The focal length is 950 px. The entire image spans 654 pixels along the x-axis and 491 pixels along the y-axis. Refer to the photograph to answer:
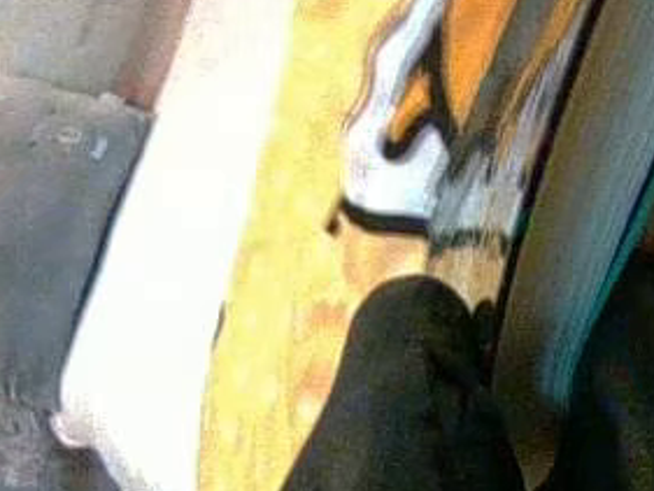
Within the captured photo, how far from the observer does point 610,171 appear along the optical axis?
6.7 cm

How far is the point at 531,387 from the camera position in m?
0.076

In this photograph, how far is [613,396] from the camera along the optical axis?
0.225 feet

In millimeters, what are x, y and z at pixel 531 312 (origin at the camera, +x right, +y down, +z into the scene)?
(16, 5, 74)

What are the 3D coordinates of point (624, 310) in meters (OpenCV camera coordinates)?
(0.023, 0.005, 0.073)

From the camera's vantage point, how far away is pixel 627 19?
0.204ft

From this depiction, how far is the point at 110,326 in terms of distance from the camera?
3.214 feet

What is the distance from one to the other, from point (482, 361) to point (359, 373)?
10 millimetres

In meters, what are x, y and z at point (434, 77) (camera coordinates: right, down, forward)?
(0.027, -0.041, 0.231)

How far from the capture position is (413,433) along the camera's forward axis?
0.068m

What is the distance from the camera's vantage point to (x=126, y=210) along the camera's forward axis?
3.704ft

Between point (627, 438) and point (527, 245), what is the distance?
16 mm

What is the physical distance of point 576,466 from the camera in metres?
0.072

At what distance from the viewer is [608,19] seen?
63 mm

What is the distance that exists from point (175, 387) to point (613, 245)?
0.618 metres
